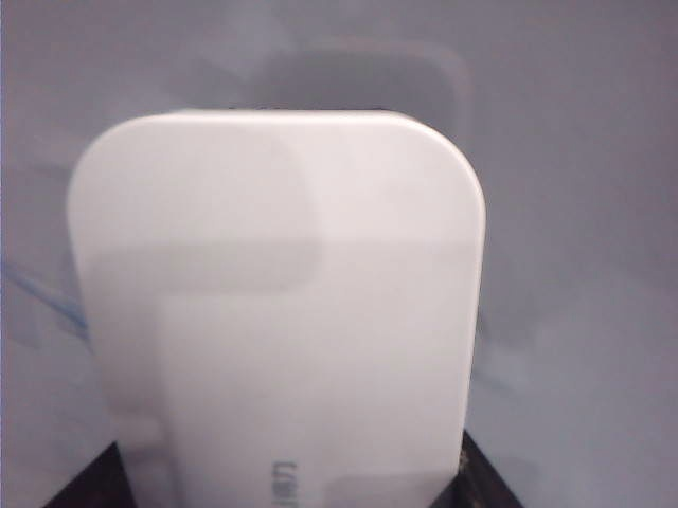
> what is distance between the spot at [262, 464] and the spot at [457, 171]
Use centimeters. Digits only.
6
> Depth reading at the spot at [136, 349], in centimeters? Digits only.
8
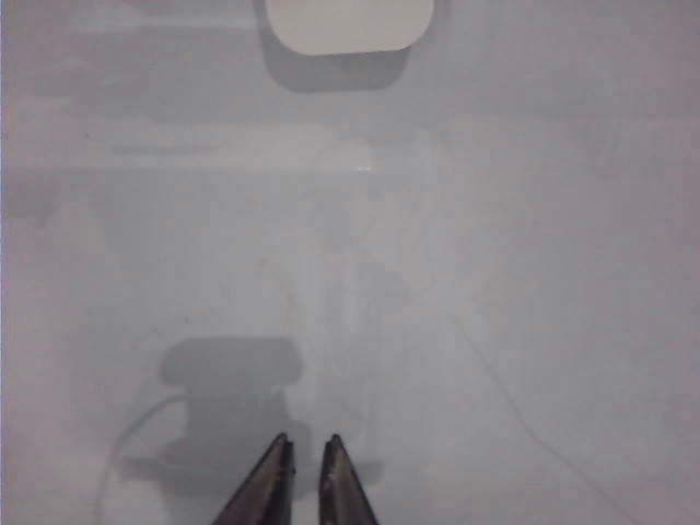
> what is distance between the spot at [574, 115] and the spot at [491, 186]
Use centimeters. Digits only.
4
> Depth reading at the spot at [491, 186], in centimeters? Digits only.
23
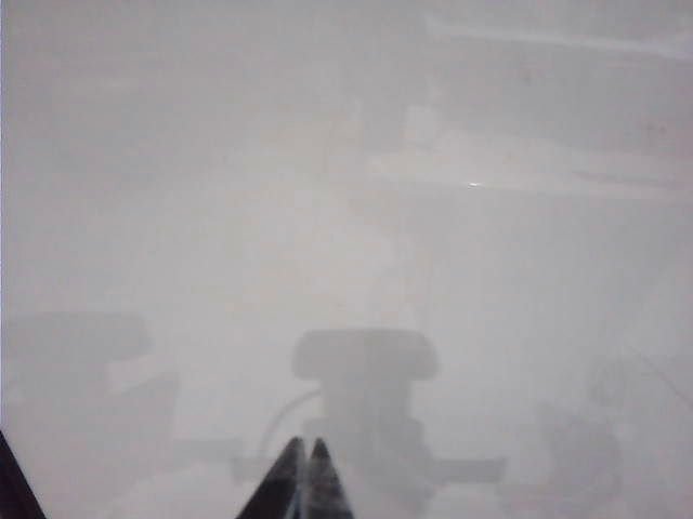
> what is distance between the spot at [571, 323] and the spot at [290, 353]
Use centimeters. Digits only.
15
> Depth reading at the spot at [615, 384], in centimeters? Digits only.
27
